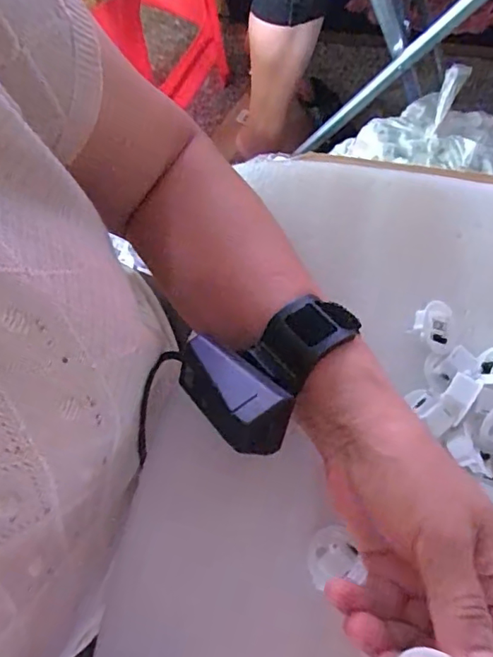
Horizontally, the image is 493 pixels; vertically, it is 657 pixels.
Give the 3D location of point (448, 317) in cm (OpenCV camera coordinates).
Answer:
(12.8, -0.7, 32.9)

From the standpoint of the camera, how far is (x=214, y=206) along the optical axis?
0.315 metres

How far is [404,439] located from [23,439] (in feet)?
0.535

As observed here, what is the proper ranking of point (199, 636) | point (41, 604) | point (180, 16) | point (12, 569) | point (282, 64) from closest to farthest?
1. point (12, 569)
2. point (41, 604)
3. point (199, 636)
4. point (282, 64)
5. point (180, 16)

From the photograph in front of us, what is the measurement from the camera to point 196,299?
30.5cm

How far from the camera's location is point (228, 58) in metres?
1.363

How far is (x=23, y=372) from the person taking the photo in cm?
19.9

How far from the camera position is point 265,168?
370 mm

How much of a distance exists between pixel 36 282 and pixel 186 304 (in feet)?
0.382

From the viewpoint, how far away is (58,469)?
225 millimetres

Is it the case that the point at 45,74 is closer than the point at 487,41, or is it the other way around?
the point at 45,74

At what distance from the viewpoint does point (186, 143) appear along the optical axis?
314 mm

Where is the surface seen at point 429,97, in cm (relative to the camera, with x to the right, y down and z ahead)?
(24.3, -30.6, 69.4)

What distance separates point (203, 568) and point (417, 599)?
0.127 meters

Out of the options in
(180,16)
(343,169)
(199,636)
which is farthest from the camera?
(180,16)

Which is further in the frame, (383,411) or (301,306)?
(301,306)

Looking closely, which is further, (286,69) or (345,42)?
(345,42)

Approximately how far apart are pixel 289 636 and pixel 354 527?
78 millimetres

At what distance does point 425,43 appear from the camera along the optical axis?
0.736 meters

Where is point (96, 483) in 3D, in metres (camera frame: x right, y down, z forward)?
(-0.074, 0.076, 0.257)

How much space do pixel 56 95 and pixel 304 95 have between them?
114.2 centimetres

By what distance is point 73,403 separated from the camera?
21.7 cm

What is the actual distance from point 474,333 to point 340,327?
12.1 centimetres
